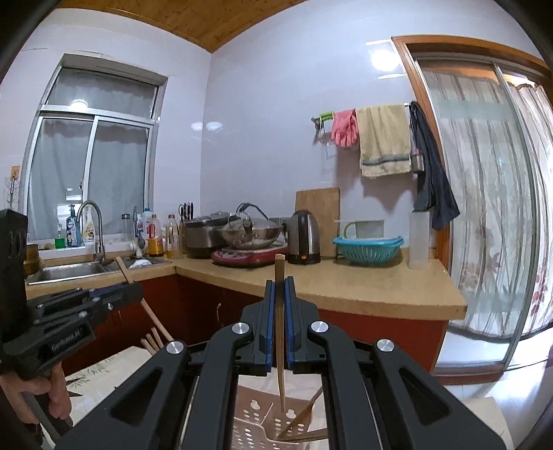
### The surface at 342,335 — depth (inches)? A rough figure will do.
3

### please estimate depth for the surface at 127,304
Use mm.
141

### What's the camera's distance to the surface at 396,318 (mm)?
422

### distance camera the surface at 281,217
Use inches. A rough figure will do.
50

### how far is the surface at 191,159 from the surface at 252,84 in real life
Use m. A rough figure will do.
0.81

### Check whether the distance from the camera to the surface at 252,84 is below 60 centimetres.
no

